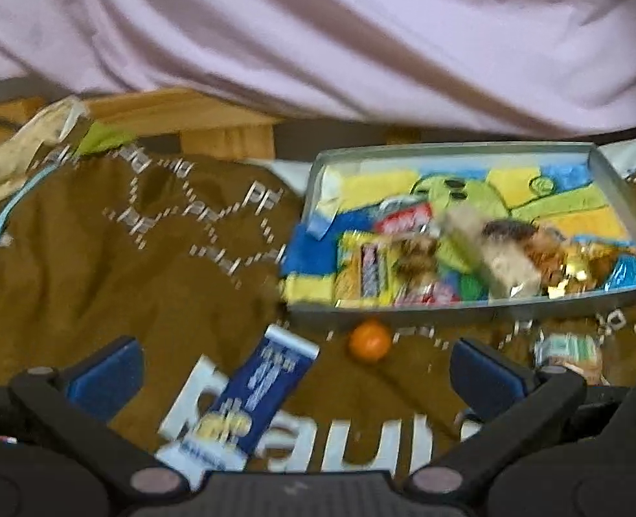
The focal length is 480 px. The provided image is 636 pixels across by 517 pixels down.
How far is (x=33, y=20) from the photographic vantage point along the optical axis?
1.618ft

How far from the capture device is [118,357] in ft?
0.388

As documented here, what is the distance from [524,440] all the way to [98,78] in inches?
26.18

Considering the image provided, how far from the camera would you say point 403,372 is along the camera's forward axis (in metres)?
0.365

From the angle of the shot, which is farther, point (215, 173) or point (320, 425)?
point (215, 173)

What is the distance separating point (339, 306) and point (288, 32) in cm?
33.2

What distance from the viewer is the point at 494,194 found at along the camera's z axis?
1.734 ft

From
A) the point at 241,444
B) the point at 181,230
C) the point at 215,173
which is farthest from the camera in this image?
the point at 215,173

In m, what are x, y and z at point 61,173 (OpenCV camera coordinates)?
(-0.225, -0.072, 0.374)

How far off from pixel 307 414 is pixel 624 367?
25.9 centimetres

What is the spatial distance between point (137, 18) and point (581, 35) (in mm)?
603

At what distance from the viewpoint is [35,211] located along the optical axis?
1.121ft

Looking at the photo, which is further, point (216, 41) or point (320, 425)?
point (216, 41)

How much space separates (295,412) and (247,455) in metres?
0.064

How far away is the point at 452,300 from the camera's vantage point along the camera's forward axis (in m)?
0.408

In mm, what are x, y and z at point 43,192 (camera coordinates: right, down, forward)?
(-230, -53, 354)

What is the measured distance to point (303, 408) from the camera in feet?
1.082

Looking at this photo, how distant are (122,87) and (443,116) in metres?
0.425

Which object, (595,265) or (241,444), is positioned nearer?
(241,444)

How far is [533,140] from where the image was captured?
573 mm

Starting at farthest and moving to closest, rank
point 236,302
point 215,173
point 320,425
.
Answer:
point 215,173 → point 236,302 → point 320,425

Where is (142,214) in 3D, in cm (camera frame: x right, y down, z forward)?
(-17.3, -4.2, 45.0)

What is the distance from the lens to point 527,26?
1.781ft
